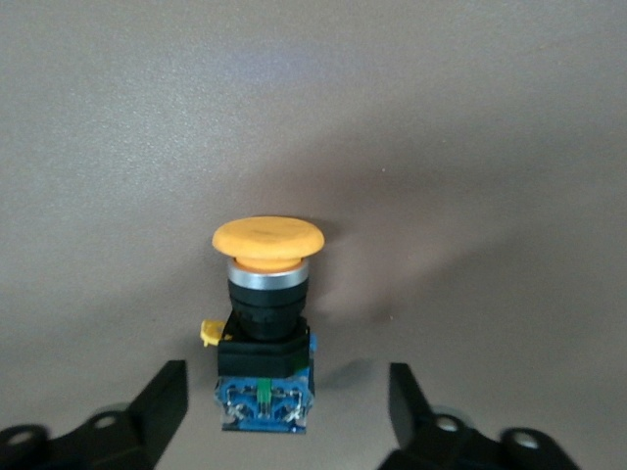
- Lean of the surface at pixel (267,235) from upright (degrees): 11°
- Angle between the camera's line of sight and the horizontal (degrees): 78°
